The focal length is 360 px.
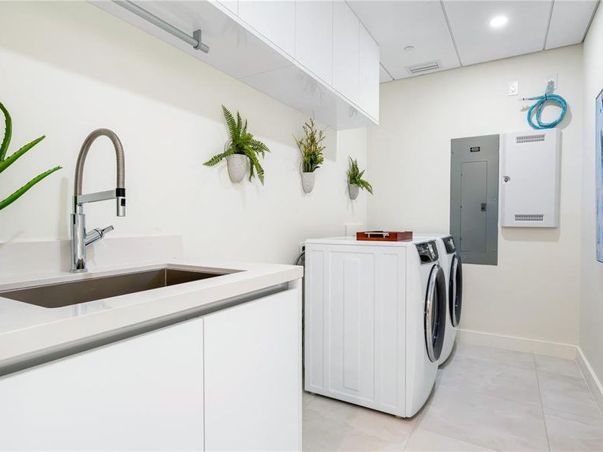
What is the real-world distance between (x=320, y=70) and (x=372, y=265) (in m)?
1.11

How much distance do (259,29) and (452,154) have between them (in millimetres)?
2536

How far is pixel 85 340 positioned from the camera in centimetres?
70

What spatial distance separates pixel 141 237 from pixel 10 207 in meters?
0.44

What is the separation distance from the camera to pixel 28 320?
0.62 meters

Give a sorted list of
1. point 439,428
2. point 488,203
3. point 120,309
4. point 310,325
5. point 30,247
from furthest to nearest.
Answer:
point 488,203 → point 310,325 → point 439,428 → point 30,247 → point 120,309

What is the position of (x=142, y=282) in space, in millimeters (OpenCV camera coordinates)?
(-596, 214, 1364)

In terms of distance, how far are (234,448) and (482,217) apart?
2.99 m

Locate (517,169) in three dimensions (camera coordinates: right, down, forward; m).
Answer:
(1.83, -0.48, 3.10)

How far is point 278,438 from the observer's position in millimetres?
1197

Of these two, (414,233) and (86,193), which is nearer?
(86,193)

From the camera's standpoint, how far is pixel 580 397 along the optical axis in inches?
90.6

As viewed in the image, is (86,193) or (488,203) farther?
(488,203)

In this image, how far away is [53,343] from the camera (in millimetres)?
612

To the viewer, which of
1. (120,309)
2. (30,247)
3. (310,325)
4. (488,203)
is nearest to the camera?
(120,309)

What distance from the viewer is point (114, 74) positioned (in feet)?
4.57

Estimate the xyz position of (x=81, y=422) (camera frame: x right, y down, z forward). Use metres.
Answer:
(-0.40, 0.35, 0.65)

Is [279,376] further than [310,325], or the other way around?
[310,325]

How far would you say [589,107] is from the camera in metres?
2.63

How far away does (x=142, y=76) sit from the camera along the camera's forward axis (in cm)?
149

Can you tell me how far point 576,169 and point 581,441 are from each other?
205cm

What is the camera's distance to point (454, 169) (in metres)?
3.42

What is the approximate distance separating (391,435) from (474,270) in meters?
1.97
